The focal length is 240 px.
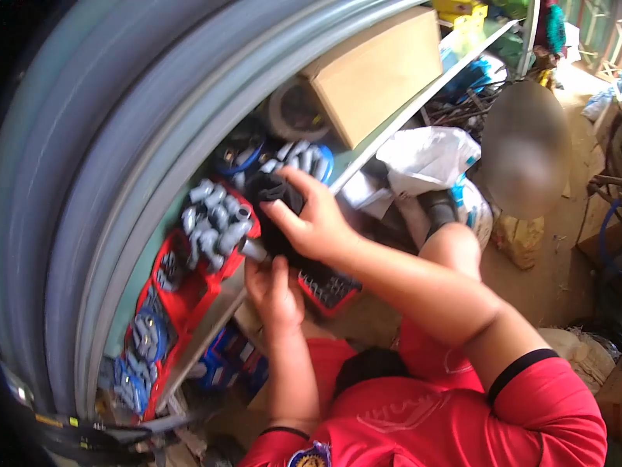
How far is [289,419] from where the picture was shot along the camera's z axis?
1.085ft

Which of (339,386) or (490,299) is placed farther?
(339,386)

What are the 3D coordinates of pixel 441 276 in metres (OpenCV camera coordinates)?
(0.164, 0.055, 0.267)

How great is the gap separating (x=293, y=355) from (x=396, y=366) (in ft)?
0.95

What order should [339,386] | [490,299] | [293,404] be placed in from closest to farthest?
[490,299] < [293,404] < [339,386]

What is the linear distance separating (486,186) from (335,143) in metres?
0.82

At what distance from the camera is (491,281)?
92.4 cm

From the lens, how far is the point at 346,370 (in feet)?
1.57

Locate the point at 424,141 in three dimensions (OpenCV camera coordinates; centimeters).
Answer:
(37.6, -31.8, 70.3)

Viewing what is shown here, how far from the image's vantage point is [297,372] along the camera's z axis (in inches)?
13.51

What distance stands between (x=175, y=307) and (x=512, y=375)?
77.5 centimetres

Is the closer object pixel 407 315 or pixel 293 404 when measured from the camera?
pixel 407 315

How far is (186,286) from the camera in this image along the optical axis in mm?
675

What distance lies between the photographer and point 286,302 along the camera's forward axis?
32.0 centimetres

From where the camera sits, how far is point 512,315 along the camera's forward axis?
0.724 feet

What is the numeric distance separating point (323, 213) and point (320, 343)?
0.57 metres

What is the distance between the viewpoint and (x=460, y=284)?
258 mm

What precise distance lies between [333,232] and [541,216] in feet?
3.97

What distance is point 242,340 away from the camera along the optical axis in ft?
3.05

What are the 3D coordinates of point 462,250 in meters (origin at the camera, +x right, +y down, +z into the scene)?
(0.258, 0.029, 0.351)

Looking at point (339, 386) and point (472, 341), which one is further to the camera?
point (339, 386)

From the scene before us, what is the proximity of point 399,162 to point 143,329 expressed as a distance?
0.94 m

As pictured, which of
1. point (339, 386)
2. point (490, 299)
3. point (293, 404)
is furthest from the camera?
point (339, 386)
